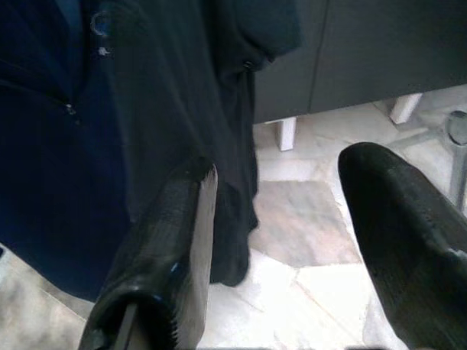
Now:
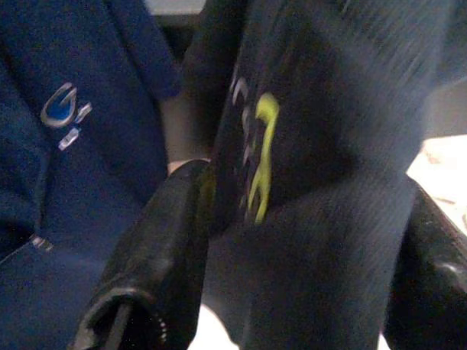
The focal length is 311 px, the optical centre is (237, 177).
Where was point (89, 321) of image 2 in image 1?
on the gripper
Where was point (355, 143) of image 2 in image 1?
out of view
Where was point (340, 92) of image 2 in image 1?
out of view
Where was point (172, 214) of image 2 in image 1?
on the gripper
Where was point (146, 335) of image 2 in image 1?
on the gripper
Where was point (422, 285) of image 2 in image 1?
on the gripper
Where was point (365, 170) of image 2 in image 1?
out of view
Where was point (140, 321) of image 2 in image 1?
on the gripper
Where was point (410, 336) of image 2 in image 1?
on the gripper
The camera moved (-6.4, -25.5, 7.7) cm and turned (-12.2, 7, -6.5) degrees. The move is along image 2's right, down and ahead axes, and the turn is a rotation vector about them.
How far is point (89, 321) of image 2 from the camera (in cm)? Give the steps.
Same point in image 1: it moves with the camera, so can't triangulate
Depth by eye ≈ 5.6 cm
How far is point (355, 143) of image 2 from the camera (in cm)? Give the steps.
Same point in image 1: out of view, so can't triangulate
Depth by eye ≈ 6.2 cm
